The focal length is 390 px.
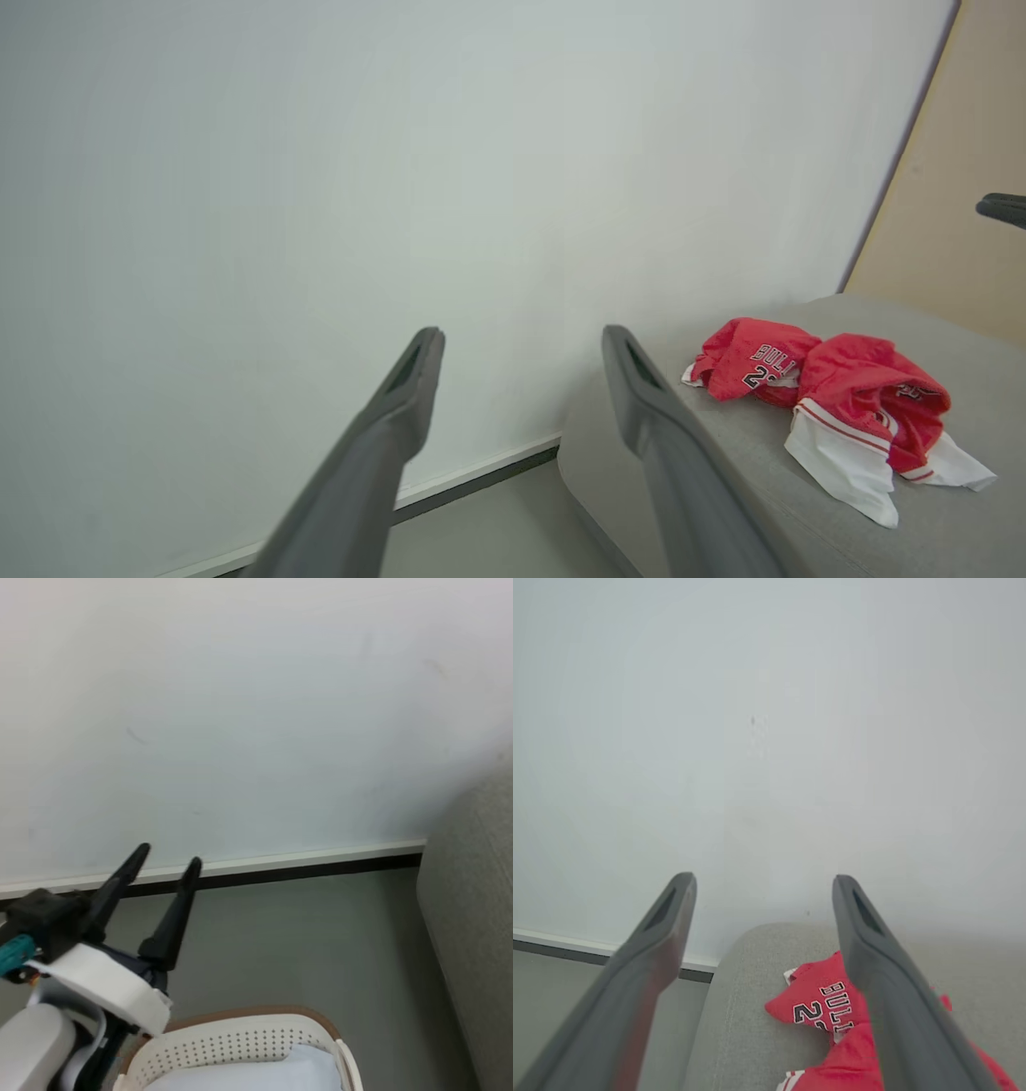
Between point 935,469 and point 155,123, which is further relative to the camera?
point 935,469

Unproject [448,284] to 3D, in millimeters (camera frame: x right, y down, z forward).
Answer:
(-92, -32, 561)

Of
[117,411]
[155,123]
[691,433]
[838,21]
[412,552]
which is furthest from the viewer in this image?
[838,21]

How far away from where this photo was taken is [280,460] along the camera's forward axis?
1.730 ft

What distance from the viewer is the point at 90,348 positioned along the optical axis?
1.204 feet

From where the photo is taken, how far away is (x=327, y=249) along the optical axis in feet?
1.490

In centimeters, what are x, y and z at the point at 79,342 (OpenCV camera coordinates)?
(-42.7, 3.4, 36.0)

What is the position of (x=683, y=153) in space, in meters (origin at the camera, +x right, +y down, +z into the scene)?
(0.316, -0.282, 0.709)

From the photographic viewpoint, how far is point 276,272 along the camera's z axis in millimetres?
434

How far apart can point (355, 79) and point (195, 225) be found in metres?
0.221

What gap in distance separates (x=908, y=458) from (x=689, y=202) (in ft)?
1.756

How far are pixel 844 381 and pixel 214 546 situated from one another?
83.3 centimetres

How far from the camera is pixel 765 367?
49.0 centimetres

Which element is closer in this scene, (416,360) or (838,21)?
(416,360)

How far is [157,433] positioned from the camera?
42.9 centimetres

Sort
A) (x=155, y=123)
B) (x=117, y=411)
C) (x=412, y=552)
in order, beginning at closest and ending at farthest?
(x=155, y=123) → (x=117, y=411) → (x=412, y=552)

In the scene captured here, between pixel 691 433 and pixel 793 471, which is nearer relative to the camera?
pixel 691 433

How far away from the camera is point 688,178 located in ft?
2.439

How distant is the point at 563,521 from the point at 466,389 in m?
0.326

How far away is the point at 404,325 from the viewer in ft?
1.797

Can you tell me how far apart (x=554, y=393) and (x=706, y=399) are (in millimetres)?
321

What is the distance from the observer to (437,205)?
0.505 m

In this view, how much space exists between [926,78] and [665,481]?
1900 millimetres
